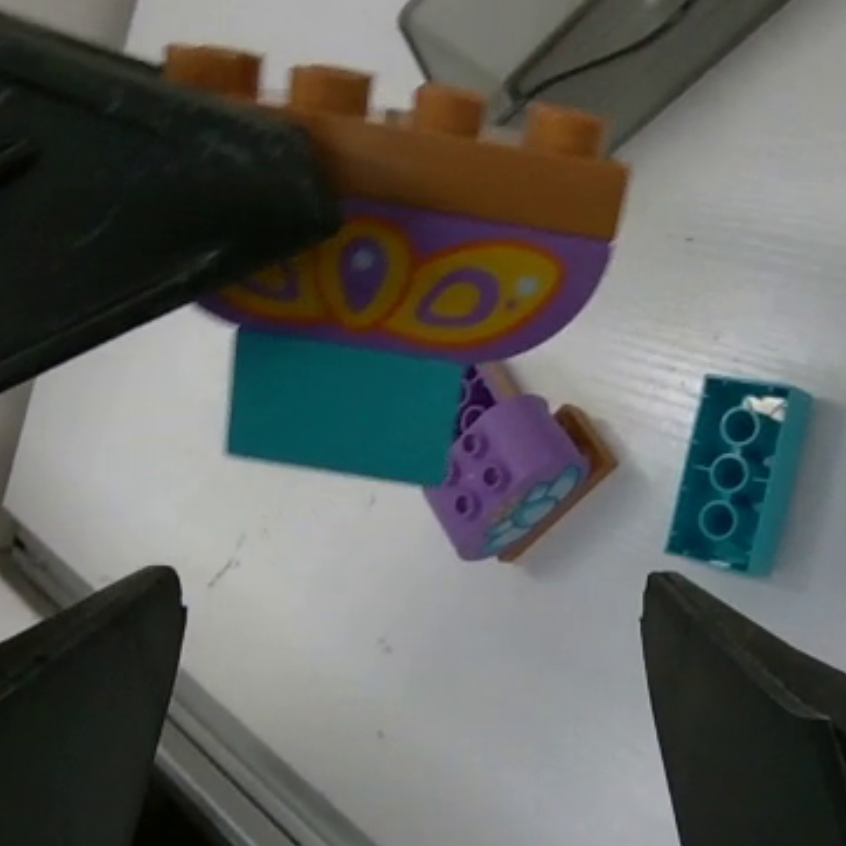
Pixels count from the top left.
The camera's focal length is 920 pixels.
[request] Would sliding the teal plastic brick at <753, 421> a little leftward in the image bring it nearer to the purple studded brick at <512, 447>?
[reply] Yes.
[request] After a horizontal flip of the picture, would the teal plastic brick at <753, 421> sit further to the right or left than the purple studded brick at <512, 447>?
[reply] Left.
